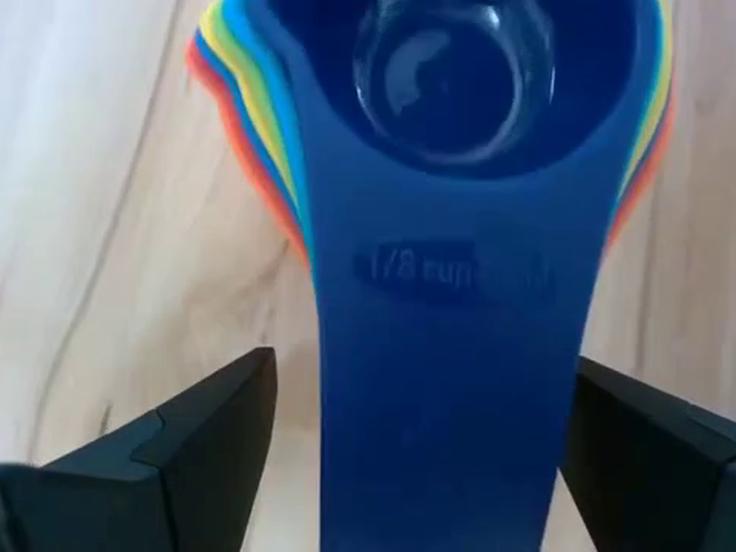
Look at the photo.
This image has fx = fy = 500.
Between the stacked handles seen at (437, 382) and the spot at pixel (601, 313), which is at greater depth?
the spot at pixel (601, 313)
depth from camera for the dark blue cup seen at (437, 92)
approx. 8.0 centimeters
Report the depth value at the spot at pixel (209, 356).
approx. 13.5 centimeters
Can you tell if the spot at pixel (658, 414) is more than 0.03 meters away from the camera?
yes
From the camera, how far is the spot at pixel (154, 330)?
approx. 13.5 centimeters
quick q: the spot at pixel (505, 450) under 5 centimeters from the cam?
no
